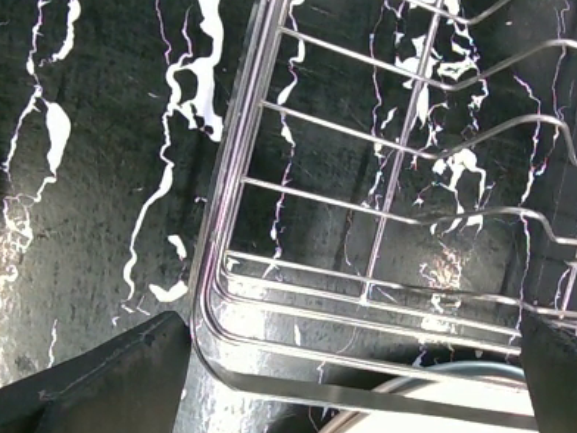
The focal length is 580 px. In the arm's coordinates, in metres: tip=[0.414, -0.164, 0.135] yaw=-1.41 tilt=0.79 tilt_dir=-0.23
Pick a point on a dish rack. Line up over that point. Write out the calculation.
Dish rack: at (414, 196)
Where the gripper would land: (263, 260)
Error right in the image ≈ 0.074 m
Error up in the image ≈ 0.030 m
Image right, in the arm's axes = (cos(yaw), sin(yaw)) = (cos(-1.41), sin(-1.41)) = (0.160, -0.987)
Image up, in the arm's axes = (-sin(yaw), cos(yaw)) = (0.987, 0.160)
Move = error right × image right + error up × image up = 0.074 × (0.160, -0.987) + 0.030 × (0.987, 0.160) = (0.041, -0.068) m
Goal = tip + move = (0.414, -0.164) + (0.041, -0.068) = (0.455, -0.232) m
Distance to move = √(0.041² + (-0.068)²) = 0.079 m
Already lined up (within 0.02 m)? 0.079 ≥ 0.02, so no
